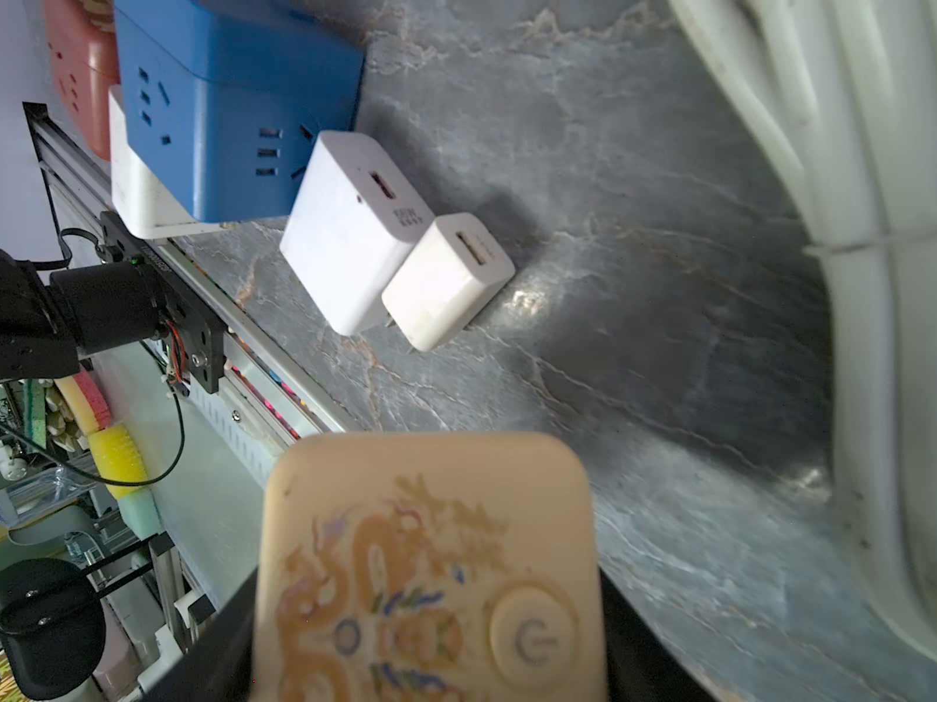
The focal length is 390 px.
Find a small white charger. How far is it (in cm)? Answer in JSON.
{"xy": [457, 269], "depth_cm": 11.2}
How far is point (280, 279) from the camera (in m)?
0.214
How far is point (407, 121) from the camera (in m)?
0.136
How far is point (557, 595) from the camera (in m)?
0.062
